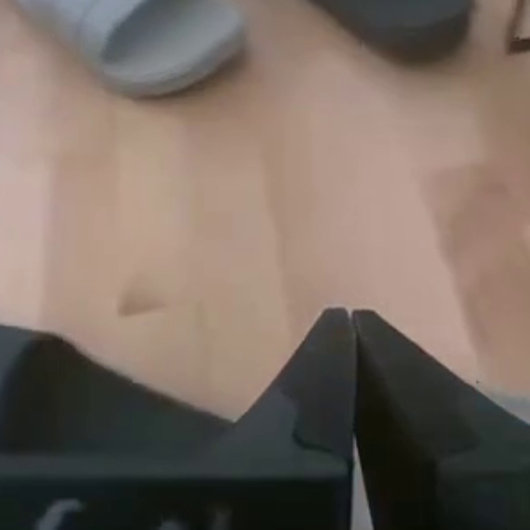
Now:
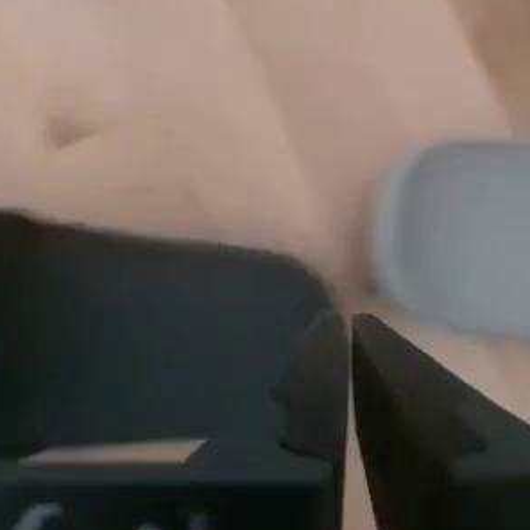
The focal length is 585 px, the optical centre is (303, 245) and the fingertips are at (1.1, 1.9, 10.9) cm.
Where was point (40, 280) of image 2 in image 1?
[58, 394]
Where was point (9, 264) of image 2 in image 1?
[43, 378]
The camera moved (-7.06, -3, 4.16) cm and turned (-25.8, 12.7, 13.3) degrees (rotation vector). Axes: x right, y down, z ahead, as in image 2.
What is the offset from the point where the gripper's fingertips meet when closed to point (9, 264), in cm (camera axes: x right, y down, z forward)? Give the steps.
Match in image 1: (43, 378)
Lens distortion: small
Without the rotation = (43, 378) rotated by (25.8, -12.7, -13.3) degrees = (-112, 191)
Parallax in x = -112 - 9 = -121 px
Pixels from centre = -112 - 303 = -415 px
Depth = (focal length * move right - pixels from centre * move ahead) / parallax = (585 * (-7.06) - (-415) * 4.16) / (-121) = (-4130.1 - (-1726.4)) / (-121) = -2403.7 / (-121) = 19.9 cm
Right of the camera = (x - centre x) * depth / focal length = (9 - 303) * 19.9 / 585 = -10.0 cm
Down from the camera = (y - centre y) * depth / focal length = (264 - 245) * 19.9 / 585 = 0.6 cm
From the fingertips = (right, down, depth) - fingertips = (-10.0, 0.6, 19.9) - (1.1, 1.9, 10.9) = (-11.1, -1.3, 9.0) cm
Between the fingers? no
